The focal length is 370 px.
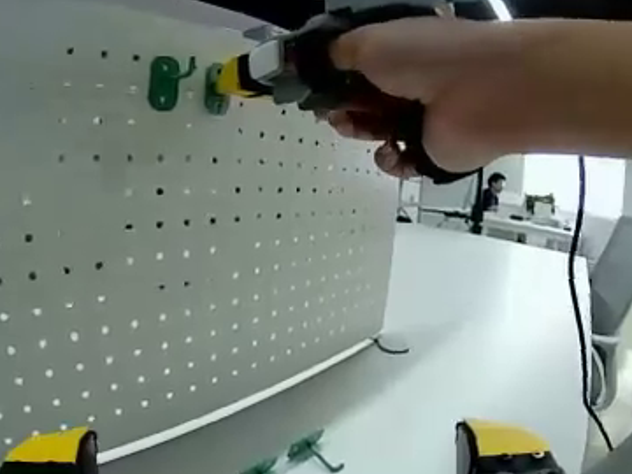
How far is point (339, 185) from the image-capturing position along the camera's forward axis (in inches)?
17.04

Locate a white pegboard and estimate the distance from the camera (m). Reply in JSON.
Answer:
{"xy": [58, 234], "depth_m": 0.208}

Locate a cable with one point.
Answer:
(576, 304)

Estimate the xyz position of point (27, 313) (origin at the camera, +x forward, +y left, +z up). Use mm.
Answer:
(193, 196, -50)

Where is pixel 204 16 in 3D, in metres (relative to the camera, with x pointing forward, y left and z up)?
(2.731, 0.909, 1.946)

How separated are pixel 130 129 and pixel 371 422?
362 millimetres

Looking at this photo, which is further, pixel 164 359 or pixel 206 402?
pixel 206 402

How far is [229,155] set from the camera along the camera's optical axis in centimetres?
30.8

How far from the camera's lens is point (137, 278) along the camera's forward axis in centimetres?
26.0

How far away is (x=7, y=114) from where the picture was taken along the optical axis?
165 millimetres

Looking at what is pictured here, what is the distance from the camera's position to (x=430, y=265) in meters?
1.116

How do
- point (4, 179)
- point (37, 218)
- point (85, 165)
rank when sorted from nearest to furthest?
point (4, 179) < point (37, 218) < point (85, 165)

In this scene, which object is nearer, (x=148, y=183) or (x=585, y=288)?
(x=148, y=183)

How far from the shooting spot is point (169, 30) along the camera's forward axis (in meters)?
0.241

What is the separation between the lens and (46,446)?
0.230 feet

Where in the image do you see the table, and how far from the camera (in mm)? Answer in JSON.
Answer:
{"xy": [445, 357], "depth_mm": 520}

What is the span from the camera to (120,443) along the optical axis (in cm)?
25.9

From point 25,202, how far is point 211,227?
156mm

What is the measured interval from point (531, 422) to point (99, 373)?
460 millimetres
